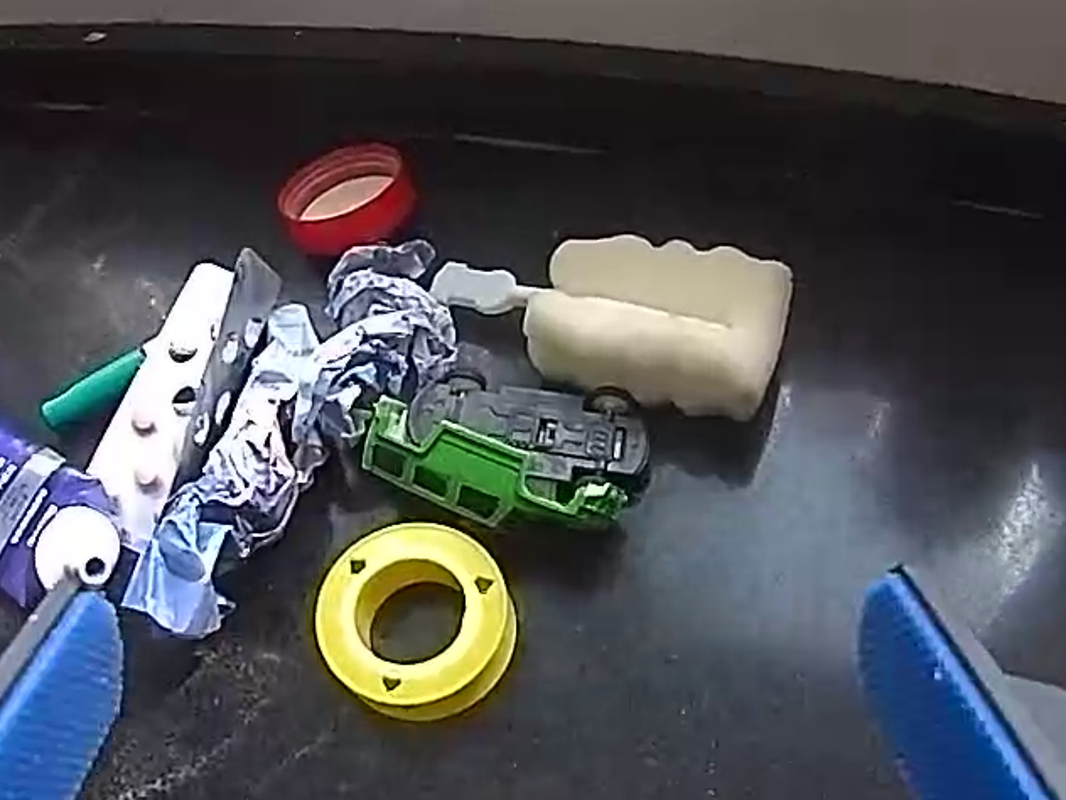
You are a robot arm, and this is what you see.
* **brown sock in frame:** No.
* **green toy car position in the image:** 508,459
